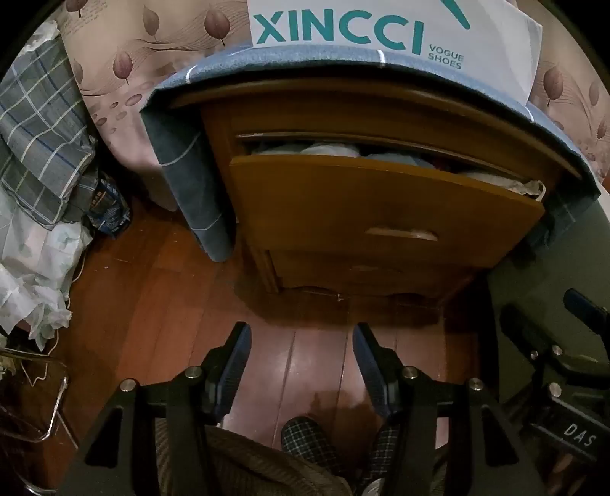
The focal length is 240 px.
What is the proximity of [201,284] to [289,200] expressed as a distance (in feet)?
1.35

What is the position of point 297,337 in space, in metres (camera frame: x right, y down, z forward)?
(-0.008, 0.165, 0.498)

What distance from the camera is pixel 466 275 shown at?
386 millimetres

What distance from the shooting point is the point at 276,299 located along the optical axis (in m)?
0.55

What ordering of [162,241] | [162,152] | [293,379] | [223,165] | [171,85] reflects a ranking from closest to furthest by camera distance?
[171,85] → [162,152] → [223,165] → [293,379] → [162,241]

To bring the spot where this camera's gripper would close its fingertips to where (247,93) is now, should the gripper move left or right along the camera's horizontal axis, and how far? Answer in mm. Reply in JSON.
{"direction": "left", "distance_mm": 48}

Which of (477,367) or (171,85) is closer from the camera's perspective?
(171,85)

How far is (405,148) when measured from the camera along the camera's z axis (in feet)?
0.73

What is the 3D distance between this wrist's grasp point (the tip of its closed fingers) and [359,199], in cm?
18.4

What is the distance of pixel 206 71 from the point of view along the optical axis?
11.7 centimetres

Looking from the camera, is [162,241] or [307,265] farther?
[162,241]

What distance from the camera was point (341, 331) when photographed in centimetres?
49.8

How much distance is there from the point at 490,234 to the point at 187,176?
42.0cm

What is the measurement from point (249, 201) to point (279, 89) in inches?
6.11

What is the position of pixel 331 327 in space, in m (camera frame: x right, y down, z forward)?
(0.067, 0.144, 0.504)

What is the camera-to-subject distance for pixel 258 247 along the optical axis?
38.9cm

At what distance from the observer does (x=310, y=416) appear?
0.41 m

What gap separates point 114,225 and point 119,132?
1.266 feet

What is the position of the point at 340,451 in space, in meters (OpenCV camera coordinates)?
(0.082, 0.392, 0.364)

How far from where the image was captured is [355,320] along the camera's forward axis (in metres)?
0.51

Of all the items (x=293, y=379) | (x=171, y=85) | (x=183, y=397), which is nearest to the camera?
(x=183, y=397)

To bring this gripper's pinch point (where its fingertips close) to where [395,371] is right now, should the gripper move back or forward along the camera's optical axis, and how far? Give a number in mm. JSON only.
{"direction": "back", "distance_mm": 53}

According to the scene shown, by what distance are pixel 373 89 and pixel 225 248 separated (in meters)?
0.34

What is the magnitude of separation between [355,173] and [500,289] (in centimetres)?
42.0

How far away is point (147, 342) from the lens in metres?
0.50

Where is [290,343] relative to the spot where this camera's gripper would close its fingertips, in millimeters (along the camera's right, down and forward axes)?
(-24, 143, 361)

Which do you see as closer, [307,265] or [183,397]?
[183,397]
